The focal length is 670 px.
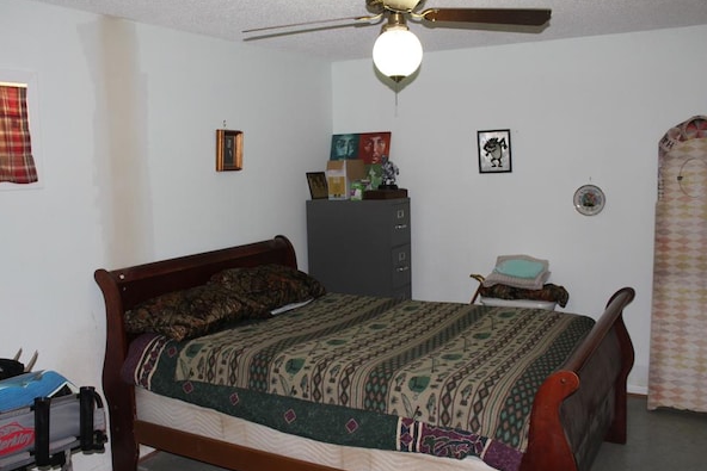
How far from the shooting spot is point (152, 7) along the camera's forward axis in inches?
130

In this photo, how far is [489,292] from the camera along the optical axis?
462cm

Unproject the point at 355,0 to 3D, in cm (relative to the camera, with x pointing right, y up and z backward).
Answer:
(1, 115, -326)

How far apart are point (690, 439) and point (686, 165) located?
164 centimetres

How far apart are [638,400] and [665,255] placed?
3.33 ft

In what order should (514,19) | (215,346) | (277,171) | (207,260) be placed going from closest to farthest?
1. (514,19)
2. (215,346)
3. (207,260)
4. (277,171)

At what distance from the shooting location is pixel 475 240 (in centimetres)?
500

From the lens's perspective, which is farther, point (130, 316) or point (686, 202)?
point (686, 202)

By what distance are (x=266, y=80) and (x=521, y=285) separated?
7.33 feet

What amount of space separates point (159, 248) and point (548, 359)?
2.20m

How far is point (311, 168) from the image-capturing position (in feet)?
16.9

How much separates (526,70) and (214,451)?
3255mm

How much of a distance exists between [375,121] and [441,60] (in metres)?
0.70

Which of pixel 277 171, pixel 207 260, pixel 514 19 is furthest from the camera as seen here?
pixel 277 171

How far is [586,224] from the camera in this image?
15.1ft

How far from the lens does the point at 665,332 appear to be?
424 centimetres

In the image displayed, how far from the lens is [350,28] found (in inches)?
155

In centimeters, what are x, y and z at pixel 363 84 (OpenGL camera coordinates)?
(8, 120, -526)

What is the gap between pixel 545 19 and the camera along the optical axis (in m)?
2.63

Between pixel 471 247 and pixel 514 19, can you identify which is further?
pixel 471 247

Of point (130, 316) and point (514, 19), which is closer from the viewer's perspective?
point (514, 19)

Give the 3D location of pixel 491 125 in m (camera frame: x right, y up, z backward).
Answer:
(1.00, 0.80, -4.85)

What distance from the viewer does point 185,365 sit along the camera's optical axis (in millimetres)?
3222
